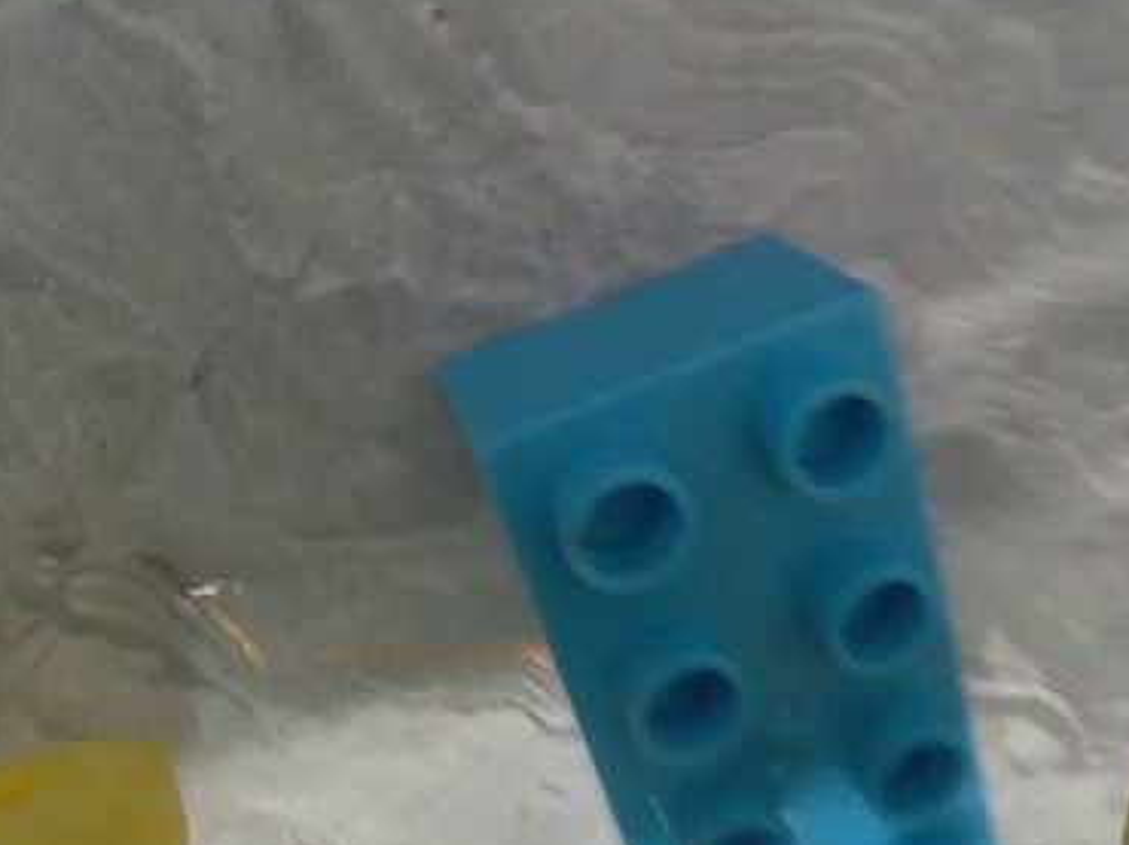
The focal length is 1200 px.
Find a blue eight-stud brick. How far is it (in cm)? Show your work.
Pixel: (743, 672)
Endpoints: (575, 714), (939, 571)
Span in the image = sqrt((939 - 575)**2 + (714 - 571)**2) = 391 px
True span ~ 3.0 cm
Distance = focal length * true span / span in the image = 1200 * 3.0 / 391 = 9.2 cm
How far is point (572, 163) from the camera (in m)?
0.097
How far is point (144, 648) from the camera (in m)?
0.098
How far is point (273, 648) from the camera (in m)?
0.102
